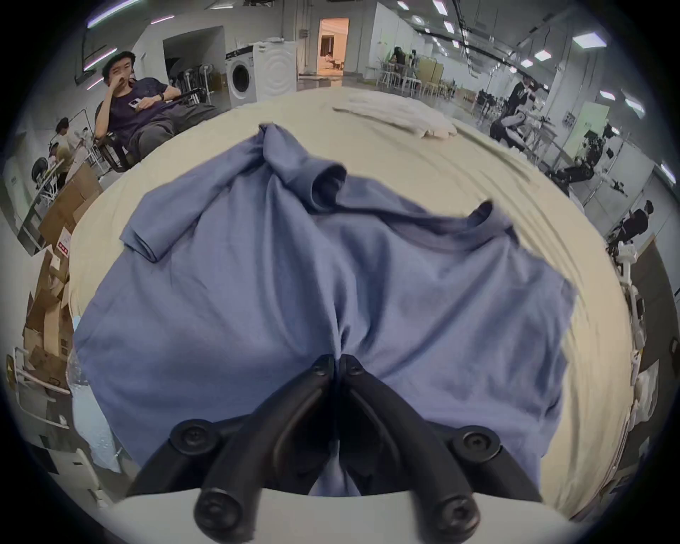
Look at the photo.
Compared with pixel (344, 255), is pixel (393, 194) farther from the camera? yes
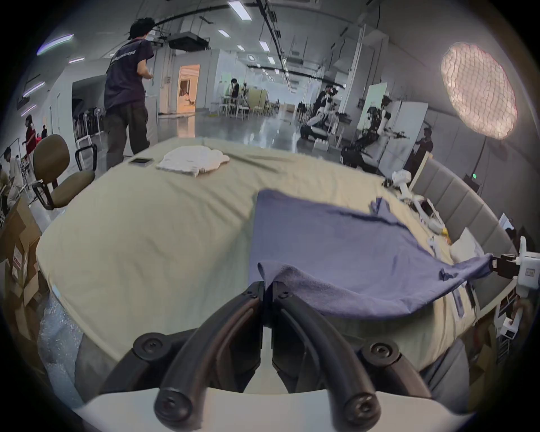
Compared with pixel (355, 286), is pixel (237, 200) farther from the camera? yes
